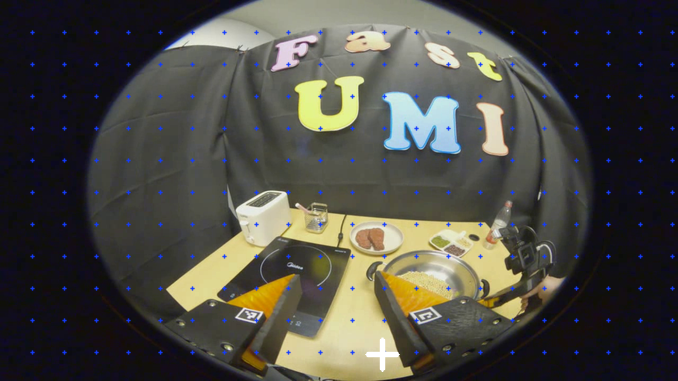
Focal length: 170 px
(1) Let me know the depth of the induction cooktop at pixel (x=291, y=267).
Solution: 18 inches
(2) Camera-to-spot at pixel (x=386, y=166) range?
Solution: 31 inches
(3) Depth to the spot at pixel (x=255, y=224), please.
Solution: 22 inches
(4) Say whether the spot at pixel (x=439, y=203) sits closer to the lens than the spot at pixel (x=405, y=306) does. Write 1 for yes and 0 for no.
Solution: 0
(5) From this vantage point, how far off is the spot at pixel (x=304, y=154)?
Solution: 34 inches
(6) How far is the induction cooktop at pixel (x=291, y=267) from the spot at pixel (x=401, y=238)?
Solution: 17 inches
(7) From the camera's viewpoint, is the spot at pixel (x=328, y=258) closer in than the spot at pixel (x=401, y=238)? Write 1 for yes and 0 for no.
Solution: 1
